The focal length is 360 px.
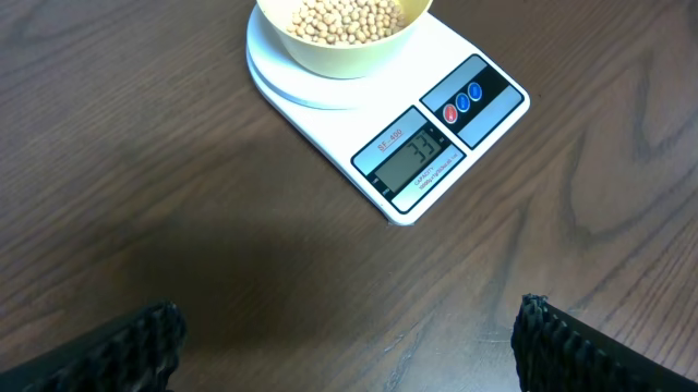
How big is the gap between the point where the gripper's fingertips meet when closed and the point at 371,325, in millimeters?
144

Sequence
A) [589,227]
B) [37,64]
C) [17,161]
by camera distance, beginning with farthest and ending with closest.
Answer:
1. [37,64]
2. [17,161]
3. [589,227]

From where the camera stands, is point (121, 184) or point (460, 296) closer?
point (460, 296)

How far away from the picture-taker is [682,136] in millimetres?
279

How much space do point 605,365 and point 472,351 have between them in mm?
175

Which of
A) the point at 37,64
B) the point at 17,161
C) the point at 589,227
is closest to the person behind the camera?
the point at 589,227

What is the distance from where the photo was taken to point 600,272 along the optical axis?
0.241 metres

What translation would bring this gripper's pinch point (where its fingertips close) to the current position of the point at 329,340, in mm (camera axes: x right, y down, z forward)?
(-13, 59, 131)

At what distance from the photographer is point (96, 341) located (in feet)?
0.213

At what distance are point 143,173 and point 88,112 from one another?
0.082 metres

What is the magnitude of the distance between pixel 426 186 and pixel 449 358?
0.113 m

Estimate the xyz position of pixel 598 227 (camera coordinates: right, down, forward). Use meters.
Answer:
(0.177, 0.022, 0.253)

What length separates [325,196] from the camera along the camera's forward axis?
0.262m

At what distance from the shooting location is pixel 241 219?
0.256 meters

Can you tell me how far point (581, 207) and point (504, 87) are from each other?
0.353 ft

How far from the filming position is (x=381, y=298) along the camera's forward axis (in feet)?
0.772

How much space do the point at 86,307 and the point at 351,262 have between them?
18.0cm

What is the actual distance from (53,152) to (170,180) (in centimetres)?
10.2

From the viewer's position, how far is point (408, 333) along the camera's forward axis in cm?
22.7

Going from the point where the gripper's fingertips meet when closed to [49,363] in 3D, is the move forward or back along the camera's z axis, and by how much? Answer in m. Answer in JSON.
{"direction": "back", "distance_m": 0.039}

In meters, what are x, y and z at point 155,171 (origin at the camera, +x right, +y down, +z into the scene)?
(-0.151, -0.019, 0.271)

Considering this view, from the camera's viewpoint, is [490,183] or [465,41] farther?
[465,41]

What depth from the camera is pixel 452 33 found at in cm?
29.1

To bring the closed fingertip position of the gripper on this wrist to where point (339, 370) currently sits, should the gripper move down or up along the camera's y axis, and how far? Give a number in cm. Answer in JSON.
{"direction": "down", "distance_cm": 7.5}

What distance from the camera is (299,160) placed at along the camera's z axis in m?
0.274

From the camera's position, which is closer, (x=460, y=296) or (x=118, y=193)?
(x=460, y=296)

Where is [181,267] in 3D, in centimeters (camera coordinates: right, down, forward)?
(-11.8, 4.9, 24.4)
